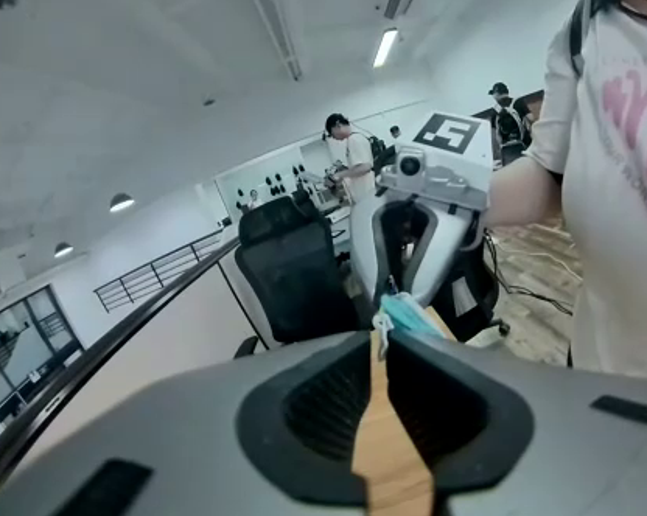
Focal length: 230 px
From the viewpoint of this photo, the pouch at pixel (408,317) is 0.12 meters away.
From the viewpoint of this photo, the spot at (394,204) is 0.18 meters away.
From the viewpoint of this photo, the spot at (291,322) is 1.24 meters away.
From the viewpoint of this photo, the spot at (215,75) is 3.02 meters away.
From the viewpoint of this photo, the spot at (212,258) is 1.16 meters away.
From the viewpoint of this photo, the spot at (434,47) is 3.03 meters away.
The z-distance from the camera to the spot at (349,27) is 2.47 meters.
